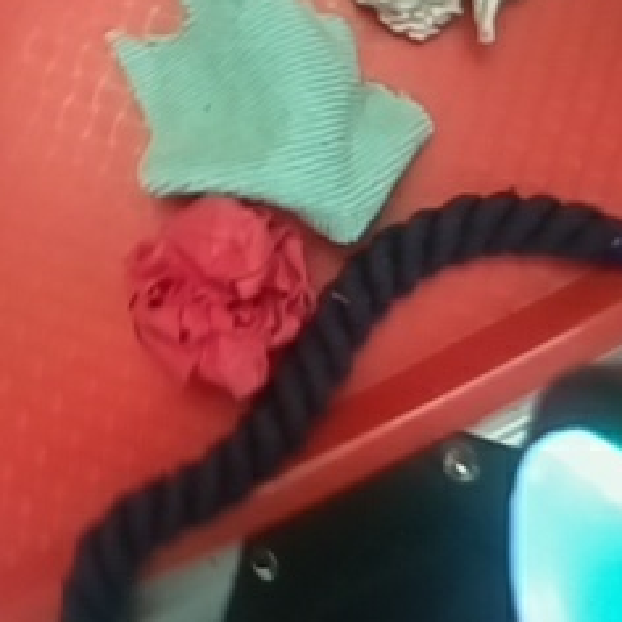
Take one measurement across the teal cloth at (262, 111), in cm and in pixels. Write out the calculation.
True span: about 6.5 cm
Edges: (172, 194), (348, 35)
Apparent span = sqrt((348 - 172)^2 + (194 - 35)^2) = 237 px
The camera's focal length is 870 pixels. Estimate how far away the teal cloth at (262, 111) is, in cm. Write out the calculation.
Depth = focal length * true span / apparent span = 870 * 6.5 / 237 = 23.9 cm
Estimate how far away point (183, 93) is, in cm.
24.6
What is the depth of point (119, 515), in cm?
22.9
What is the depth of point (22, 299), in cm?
25.8
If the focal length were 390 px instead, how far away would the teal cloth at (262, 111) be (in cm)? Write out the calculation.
Depth = focal length * true span / apparent span = 390 * 6.5 / 237 = 10.7 cm
